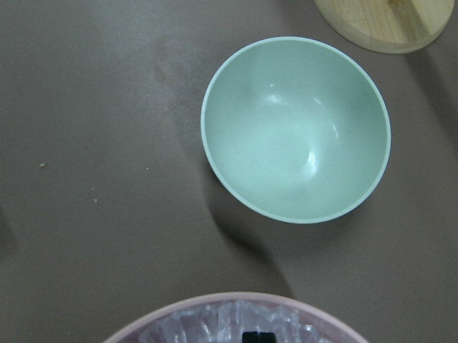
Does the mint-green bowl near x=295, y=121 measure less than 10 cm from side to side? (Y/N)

N.

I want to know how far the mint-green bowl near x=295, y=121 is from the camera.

About 11 in.

